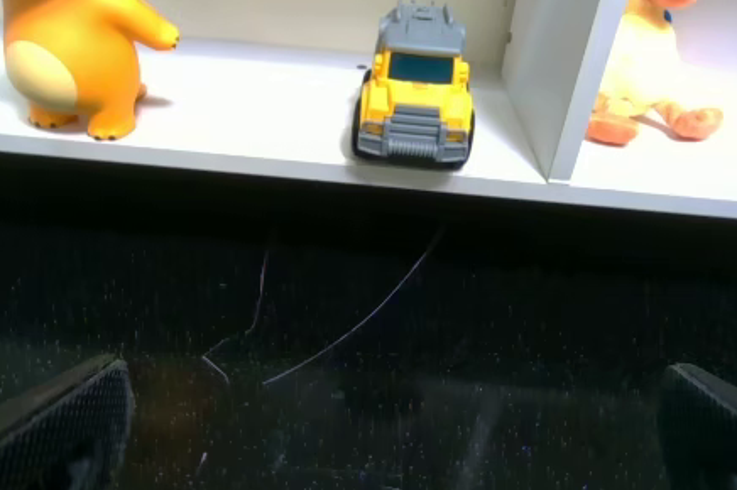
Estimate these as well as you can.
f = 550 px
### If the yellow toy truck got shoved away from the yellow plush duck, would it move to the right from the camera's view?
no

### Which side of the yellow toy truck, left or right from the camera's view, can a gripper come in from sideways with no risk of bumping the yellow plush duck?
left

